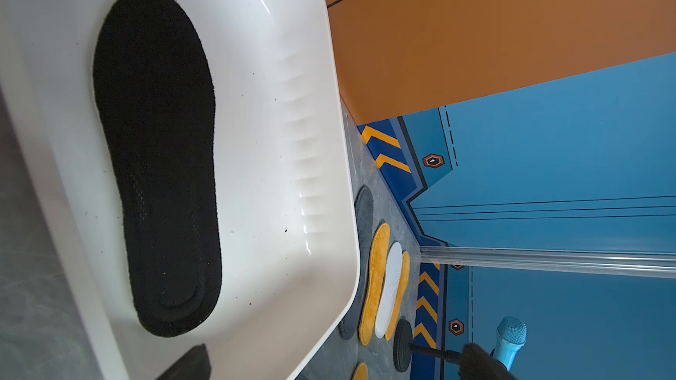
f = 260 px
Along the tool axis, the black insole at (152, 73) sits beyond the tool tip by 0.148 m.
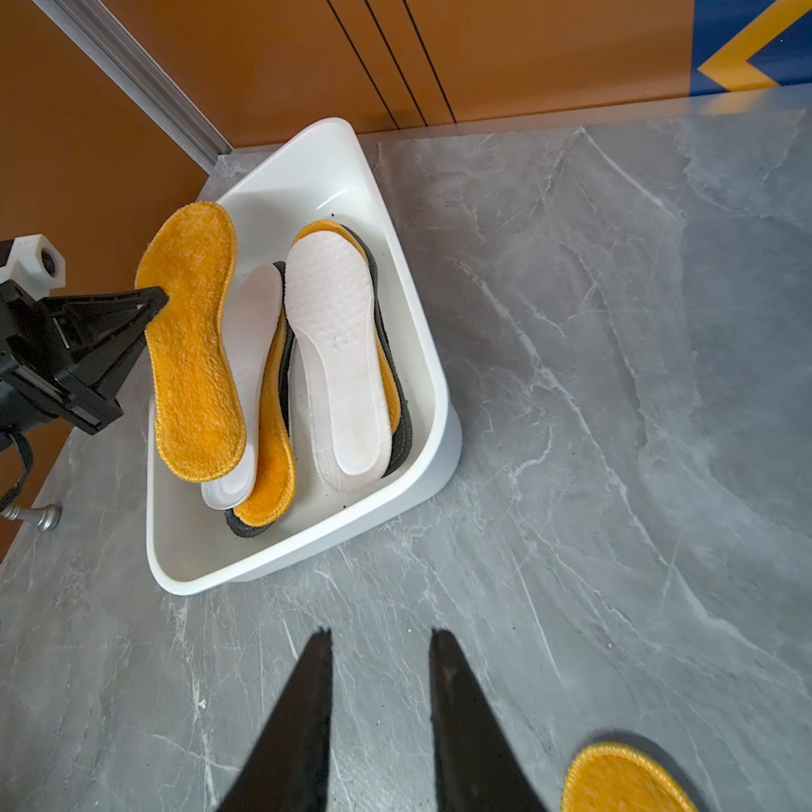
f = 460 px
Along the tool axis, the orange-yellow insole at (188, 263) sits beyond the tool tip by 0.300 m.
